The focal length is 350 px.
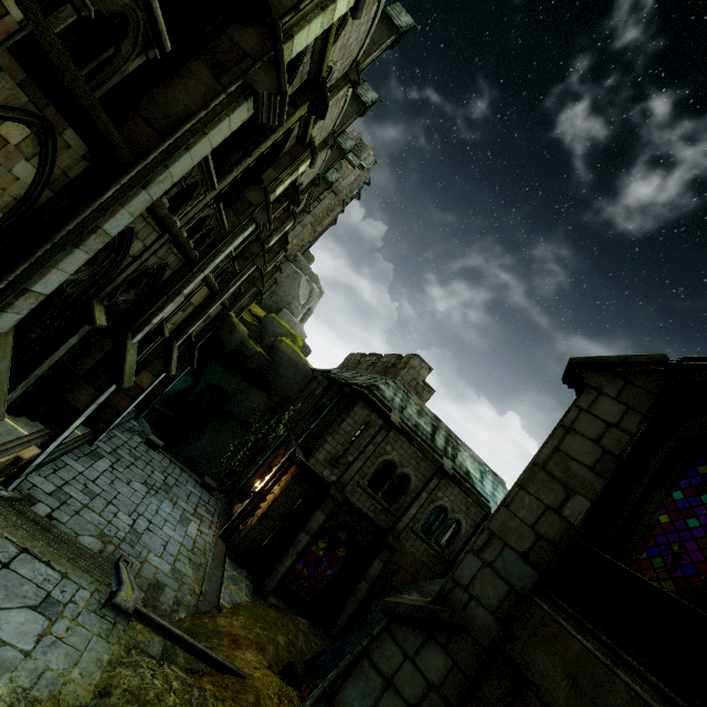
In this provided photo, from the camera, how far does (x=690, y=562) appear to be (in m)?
4.61

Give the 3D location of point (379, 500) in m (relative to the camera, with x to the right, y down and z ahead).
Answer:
(1.24, 7.05, 16.91)

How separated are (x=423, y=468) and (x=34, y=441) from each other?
591 inches

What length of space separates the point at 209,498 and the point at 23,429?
12.3m

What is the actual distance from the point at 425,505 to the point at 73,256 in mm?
17296

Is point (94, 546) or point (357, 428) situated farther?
point (357, 428)

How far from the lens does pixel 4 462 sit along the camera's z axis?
839 cm

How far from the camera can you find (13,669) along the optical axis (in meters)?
5.24

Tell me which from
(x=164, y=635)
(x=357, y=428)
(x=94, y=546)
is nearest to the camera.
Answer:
(x=164, y=635)

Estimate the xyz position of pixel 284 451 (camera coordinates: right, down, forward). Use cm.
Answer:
(-385, 546, 1973)

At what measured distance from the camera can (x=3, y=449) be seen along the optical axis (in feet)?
27.0

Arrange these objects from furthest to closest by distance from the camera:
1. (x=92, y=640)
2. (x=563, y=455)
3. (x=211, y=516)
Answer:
(x=211, y=516)
(x=92, y=640)
(x=563, y=455)

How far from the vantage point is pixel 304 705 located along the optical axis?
13.9ft

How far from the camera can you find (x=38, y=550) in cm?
711

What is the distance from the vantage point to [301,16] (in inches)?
237

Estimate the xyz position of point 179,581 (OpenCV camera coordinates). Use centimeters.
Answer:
(-622, 815, 1263)

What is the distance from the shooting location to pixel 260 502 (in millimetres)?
17484

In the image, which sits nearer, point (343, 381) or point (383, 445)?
point (383, 445)

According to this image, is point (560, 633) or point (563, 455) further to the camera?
point (563, 455)

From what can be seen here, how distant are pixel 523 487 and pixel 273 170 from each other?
11546 mm

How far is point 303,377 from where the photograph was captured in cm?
2897

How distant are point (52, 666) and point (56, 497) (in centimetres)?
784

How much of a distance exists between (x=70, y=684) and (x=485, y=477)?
18.5 metres
